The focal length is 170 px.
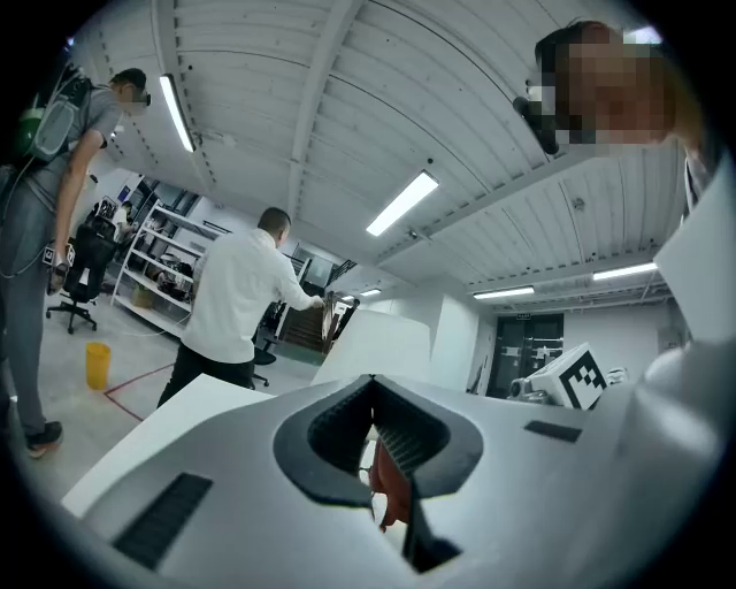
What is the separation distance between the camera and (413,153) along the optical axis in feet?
4.88

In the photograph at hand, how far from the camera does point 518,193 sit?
49.26 inches

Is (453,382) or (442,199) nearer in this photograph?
(442,199)

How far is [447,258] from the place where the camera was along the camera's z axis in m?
3.03

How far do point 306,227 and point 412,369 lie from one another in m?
3.64

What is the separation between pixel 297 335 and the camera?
4.92 meters

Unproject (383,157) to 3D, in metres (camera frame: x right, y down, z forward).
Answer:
(0.160, -1.487, 1.622)

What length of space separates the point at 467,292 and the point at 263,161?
4.55 m

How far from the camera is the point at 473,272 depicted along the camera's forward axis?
3146mm

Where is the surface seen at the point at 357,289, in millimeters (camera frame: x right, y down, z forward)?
(-383, -83, 5559)

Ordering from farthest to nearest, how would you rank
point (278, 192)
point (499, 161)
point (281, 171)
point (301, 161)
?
point (278, 192), point (281, 171), point (301, 161), point (499, 161)

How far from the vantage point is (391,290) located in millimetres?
5178

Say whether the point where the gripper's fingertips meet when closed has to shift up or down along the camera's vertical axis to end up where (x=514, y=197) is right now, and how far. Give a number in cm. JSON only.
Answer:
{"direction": "up", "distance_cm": 100.4}

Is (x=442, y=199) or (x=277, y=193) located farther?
(x=277, y=193)

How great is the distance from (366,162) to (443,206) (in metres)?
1.10

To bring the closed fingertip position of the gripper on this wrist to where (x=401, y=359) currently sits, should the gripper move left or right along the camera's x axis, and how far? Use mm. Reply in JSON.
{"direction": "right", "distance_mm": 39}

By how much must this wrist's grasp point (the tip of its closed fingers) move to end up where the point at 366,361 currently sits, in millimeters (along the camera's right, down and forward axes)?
(-12, 45, 123)

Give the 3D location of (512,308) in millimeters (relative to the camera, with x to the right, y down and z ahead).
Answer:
(3555, 423, 3575)

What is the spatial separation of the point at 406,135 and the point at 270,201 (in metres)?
2.74

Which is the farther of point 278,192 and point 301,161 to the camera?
point 278,192

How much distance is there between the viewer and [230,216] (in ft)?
16.53

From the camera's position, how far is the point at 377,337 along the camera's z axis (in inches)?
9.79

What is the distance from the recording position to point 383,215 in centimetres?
195.7

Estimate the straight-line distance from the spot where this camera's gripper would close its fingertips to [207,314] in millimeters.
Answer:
1036

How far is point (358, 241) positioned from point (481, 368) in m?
4.25

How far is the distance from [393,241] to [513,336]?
3844 mm

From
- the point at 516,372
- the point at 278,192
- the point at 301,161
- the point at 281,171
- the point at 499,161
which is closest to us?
the point at 499,161
